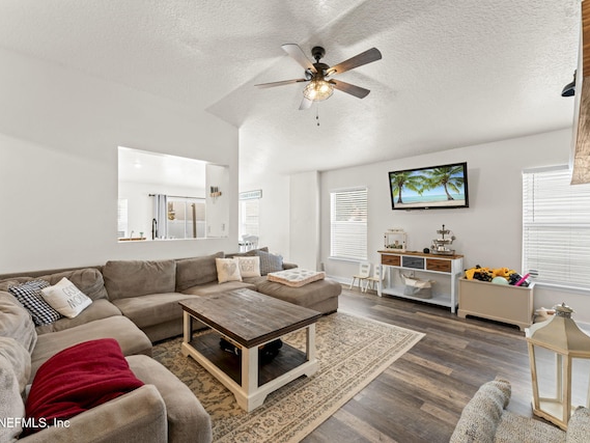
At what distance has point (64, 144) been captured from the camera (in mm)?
2734

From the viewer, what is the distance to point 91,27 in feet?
6.94

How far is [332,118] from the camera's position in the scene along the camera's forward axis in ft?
11.7

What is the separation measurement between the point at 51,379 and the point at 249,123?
12.0 ft

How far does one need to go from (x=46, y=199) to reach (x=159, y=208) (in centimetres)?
513

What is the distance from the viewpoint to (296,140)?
4361mm

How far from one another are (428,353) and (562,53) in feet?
9.09

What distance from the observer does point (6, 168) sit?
7.97 ft

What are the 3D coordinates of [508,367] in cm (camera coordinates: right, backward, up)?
(189, -241, -129)

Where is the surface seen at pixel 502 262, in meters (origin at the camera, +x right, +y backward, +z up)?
(2.93, -3.86, -0.59)

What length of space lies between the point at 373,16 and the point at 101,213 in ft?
10.8

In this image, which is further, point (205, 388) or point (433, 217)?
point (433, 217)

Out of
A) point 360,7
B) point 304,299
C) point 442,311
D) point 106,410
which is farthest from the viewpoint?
point 442,311

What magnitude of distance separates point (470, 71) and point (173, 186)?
24.5 feet

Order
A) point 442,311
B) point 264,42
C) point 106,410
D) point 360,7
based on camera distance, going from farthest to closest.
point 442,311
point 264,42
point 360,7
point 106,410

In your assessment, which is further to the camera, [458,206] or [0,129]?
[458,206]

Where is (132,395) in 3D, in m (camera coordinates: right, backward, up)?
(-0.67, -1.07, -0.72)

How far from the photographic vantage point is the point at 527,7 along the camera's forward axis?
1.83m

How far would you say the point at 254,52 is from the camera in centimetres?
241

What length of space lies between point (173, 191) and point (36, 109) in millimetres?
5444

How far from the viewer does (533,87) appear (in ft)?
8.57

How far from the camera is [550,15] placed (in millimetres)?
1863

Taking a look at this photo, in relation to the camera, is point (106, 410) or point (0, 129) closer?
point (106, 410)
